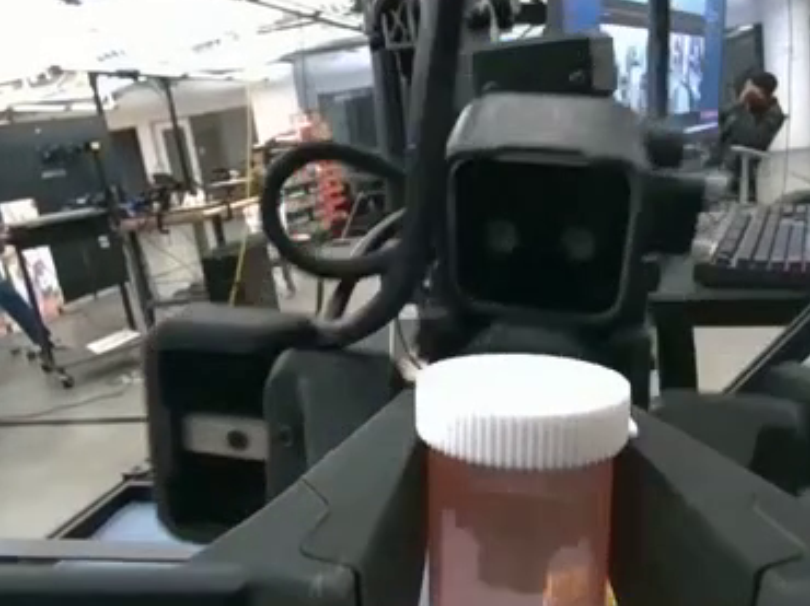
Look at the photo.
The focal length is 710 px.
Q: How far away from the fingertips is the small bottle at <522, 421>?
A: about 1.2 inches
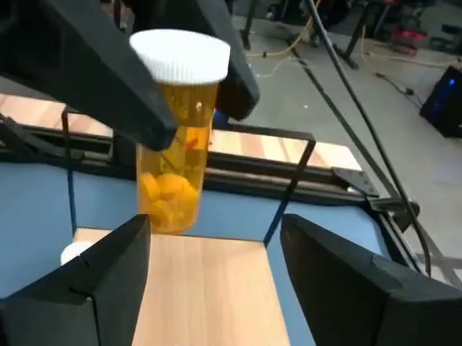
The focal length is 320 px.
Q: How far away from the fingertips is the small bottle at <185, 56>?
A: about 2.3 inches
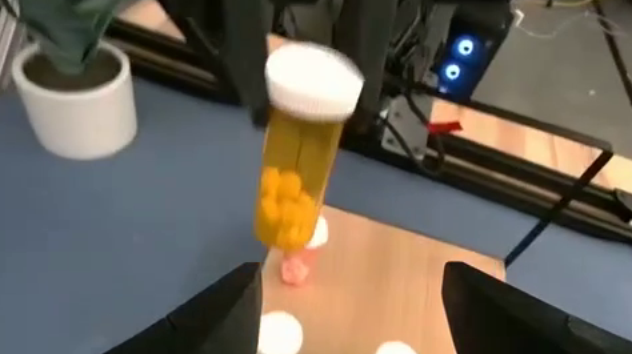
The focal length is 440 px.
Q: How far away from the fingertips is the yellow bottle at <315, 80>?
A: about 2.1 inches
